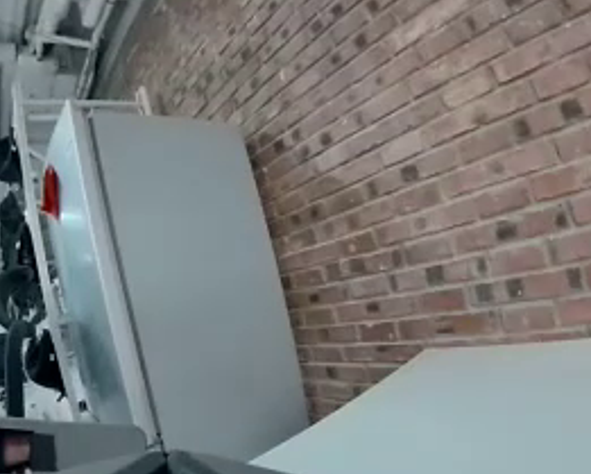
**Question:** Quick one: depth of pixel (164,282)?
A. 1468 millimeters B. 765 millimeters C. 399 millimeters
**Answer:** B

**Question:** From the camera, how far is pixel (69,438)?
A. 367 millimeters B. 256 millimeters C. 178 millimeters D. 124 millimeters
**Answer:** D

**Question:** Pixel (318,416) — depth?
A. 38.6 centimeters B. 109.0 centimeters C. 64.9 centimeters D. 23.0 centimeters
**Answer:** B

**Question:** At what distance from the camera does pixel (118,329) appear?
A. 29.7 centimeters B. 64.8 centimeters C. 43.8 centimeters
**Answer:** B

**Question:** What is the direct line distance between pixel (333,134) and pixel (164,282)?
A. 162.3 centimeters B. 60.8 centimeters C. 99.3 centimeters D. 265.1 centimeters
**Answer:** B

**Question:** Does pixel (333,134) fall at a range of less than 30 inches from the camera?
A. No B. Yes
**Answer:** A

